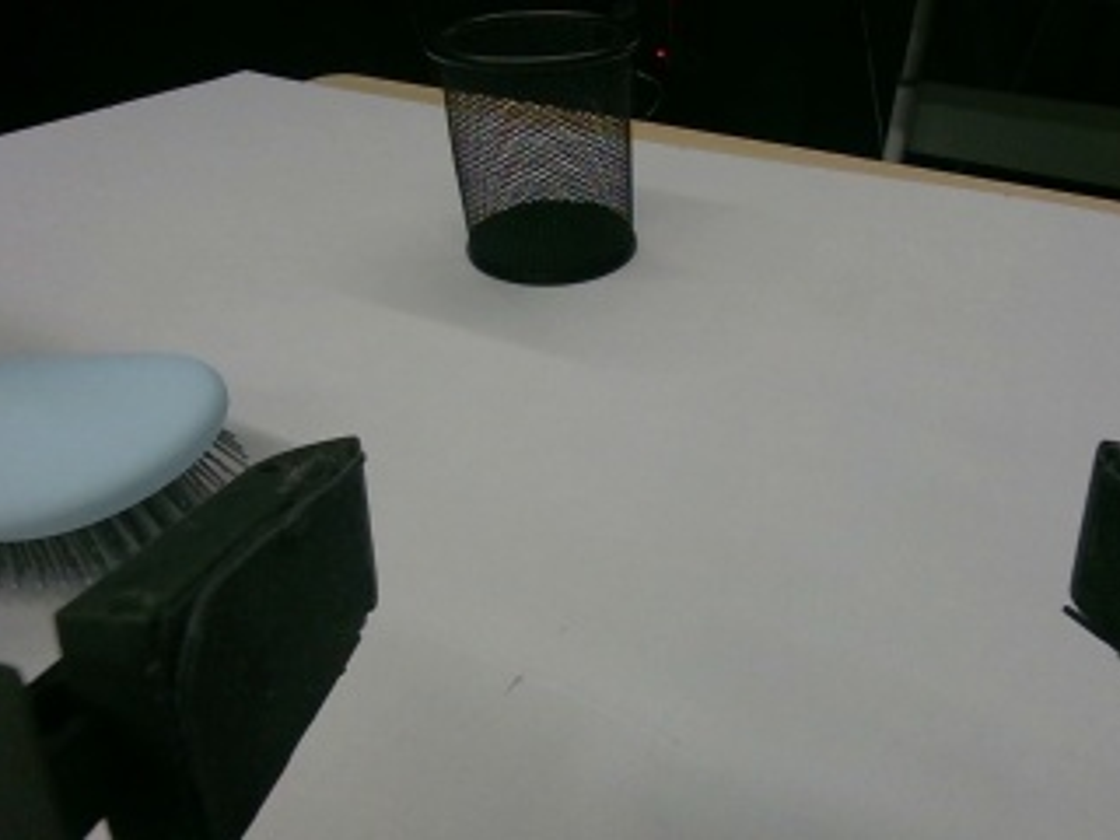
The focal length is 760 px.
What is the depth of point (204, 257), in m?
0.37
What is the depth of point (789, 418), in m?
0.27
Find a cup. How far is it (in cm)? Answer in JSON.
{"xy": [533, 64], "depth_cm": 28.6}
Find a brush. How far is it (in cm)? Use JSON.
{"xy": [75, 446], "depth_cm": 19.2}
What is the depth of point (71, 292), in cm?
33.7
